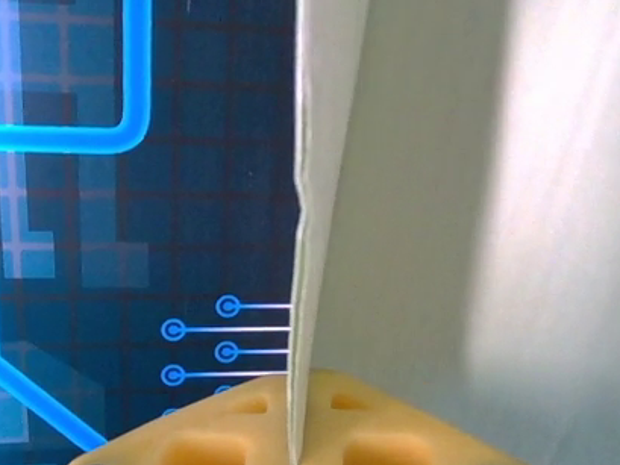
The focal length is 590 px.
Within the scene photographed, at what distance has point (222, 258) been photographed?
0.420 metres

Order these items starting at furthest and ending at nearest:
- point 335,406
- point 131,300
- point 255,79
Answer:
point 131,300, point 255,79, point 335,406

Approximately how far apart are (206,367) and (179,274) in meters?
0.076

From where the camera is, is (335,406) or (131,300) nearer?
(335,406)

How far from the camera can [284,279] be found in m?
0.432

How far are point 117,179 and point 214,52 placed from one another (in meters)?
0.107

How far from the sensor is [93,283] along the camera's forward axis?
40.9 cm

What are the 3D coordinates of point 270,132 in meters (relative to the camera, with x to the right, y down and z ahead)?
(-0.027, -0.068, 0.398)

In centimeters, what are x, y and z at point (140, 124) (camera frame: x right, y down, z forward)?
(-11.2, -7.1, 38.2)

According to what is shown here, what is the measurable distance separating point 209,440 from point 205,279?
35.6cm

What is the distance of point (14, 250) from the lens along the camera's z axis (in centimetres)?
39.3

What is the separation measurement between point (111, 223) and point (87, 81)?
9.6 centimetres

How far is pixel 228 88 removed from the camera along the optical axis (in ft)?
1.262

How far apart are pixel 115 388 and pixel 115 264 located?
0.318 feet

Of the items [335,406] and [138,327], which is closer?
[335,406]

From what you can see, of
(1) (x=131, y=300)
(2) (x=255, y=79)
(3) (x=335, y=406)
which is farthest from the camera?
(1) (x=131, y=300)

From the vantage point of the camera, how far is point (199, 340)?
436mm

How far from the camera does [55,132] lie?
1.228 ft

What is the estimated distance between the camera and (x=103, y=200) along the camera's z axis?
39.3 centimetres

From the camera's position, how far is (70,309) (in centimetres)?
41.2

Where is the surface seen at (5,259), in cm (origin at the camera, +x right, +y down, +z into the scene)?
(-20.7, 1.8, 39.4)

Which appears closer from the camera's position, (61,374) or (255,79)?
(255,79)

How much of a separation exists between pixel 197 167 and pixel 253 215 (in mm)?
52
